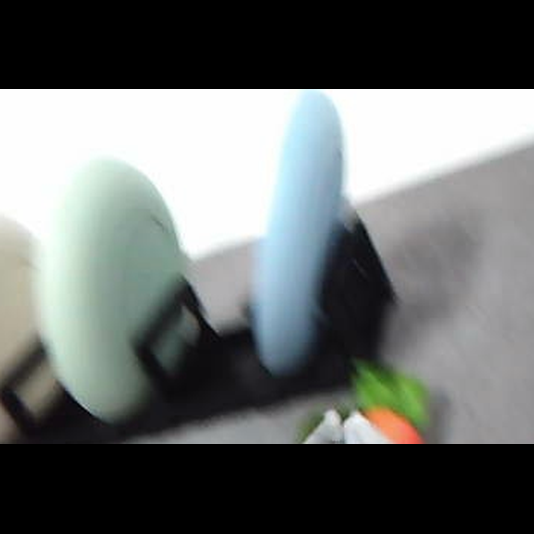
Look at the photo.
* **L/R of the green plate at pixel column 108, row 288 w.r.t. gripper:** Left
